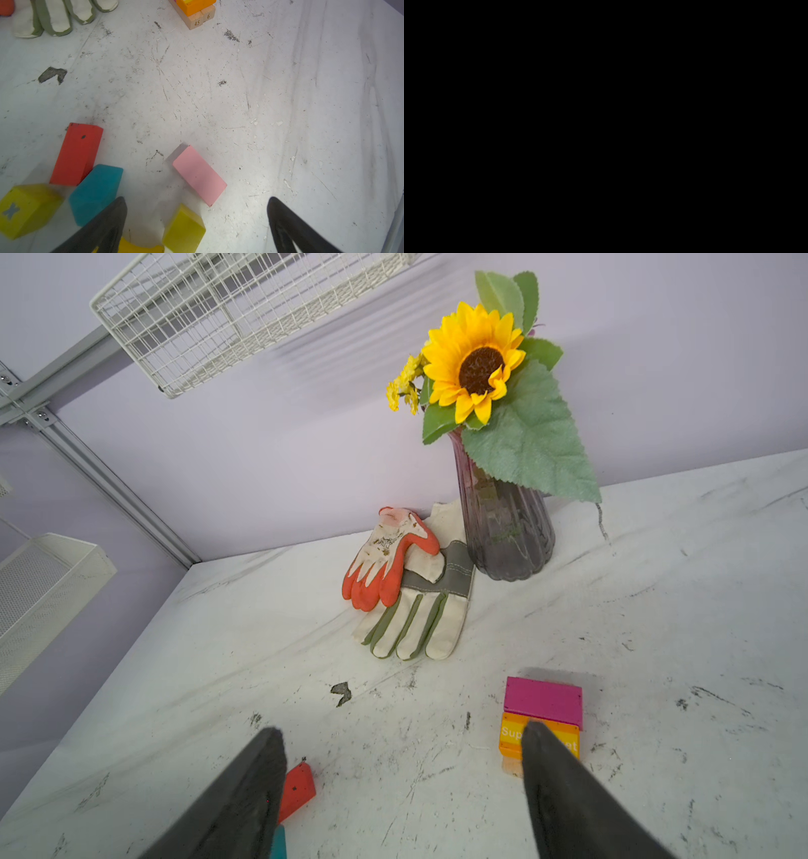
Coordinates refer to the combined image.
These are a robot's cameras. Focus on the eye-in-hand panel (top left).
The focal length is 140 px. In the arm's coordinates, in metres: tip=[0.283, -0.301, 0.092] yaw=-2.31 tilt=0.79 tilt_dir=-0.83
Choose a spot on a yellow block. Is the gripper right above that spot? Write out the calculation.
Yellow block: at (184, 228)
Going straight down, the gripper lands at: (191, 193)
Offset right in the image ≈ -0.007 m
Offset up in the image ≈ -0.024 m
Image right, in the arm's axes = (cos(yaw), sin(yaw)) = (cos(-2.31), sin(-2.31)) = (-0.674, -0.739)
Image up, in the arm's axes = (-sin(yaw), cos(yaw)) = (0.739, -0.674)
Move = offset right * image right + offset up * image up = -0.007 * (-0.674, -0.739) + (-0.024) * (0.739, -0.674) = (-0.013, 0.021) m
Goal = tip + move = (0.283, -0.301) + (-0.013, 0.021) = (0.270, -0.280) m
Distance to move = sqrt((-0.013)^2 + 0.021^2) = 0.025 m
Lined up (within 0.02 m)? 0.025 >= 0.02, so no
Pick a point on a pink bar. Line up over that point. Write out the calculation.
Pink bar: at (200, 175)
Going straight down, the gripper lands at: (191, 193)
Offset right in the image ≈ 0.009 m
Offset up in the image ≈ 0.019 m
Image right, in the arm's axes = (cos(yaw), sin(yaw)) = (cos(-2.31), sin(-2.31)) = (-0.674, -0.739)
Image up, in the arm's axes = (-sin(yaw), cos(yaw)) = (0.739, -0.674)
Move = offset right * image right + offset up * image up = 0.009 * (-0.674, -0.739) + 0.019 * (0.739, -0.674) = (0.008, -0.019) m
Goal = tip + move = (0.283, -0.301) + (0.008, -0.019) = (0.291, -0.320) m
Distance to move = sqrt(0.008^2 + (-0.019)^2) = 0.021 m
Already lined up (within 0.02 m)? 0.021 >= 0.02, so no
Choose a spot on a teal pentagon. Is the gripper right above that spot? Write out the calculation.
Teal pentagon: at (96, 193)
Going straight down, the gripper lands at: (191, 193)
Offset right in the image ≈ -0.090 m
Offset up in the image ≈ 0.006 m
Image right, in the arm's axes = (cos(yaw), sin(yaw)) = (cos(-2.31), sin(-2.31)) = (-0.674, -0.739)
Image up, in the arm's axes = (-sin(yaw), cos(yaw)) = (0.739, -0.674)
Move = offset right * image right + offset up * image up = -0.090 * (-0.674, -0.739) + 0.006 * (0.739, -0.674) = (0.065, 0.062) m
Goal = tip + move = (0.283, -0.301) + (0.065, 0.062) = (0.348, -0.239) m
Distance to move = sqrt(0.065^2 + 0.062^2) = 0.090 m
Lined up (within 0.02 m)? 0.090 >= 0.02, so no
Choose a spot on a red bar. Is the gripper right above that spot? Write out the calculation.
Red bar: at (76, 153)
Going straight down, the gripper lands at: (191, 193)
Offset right in the image ≈ -0.121 m
Offset up in the image ≈ 0.041 m
Image right, in the arm's axes = (cos(yaw), sin(yaw)) = (cos(-2.31), sin(-2.31)) = (-0.674, -0.739)
Image up, in the arm's axes = (-sin(yaw), cos(yaw)) = (0.739, -0.674)
Move = offset right * image right + offset up * image up = -0.121 * (-0.674, -0.739) + 0.041 * (0.739, -0.674) = (0.112, 0.062) m
Goal = tip + move = (0.283, -0.301) + (0.112, 0.062) = (0.395, -0.239) m
Distance to move = sqrt(0.112^2 + 0.062^2) = 0.128 m
Lined up (within 0.02 m)? 0.128 >= 0.02, so no
